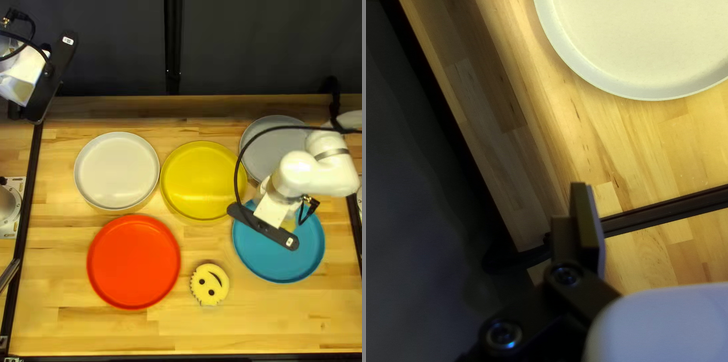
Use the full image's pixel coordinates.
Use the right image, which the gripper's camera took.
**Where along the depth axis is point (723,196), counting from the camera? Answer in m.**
0.472

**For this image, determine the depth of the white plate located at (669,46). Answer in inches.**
17.0

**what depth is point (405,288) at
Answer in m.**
0.451

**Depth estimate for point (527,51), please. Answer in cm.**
46.1

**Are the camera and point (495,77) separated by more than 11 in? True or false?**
true

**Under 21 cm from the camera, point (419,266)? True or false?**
false

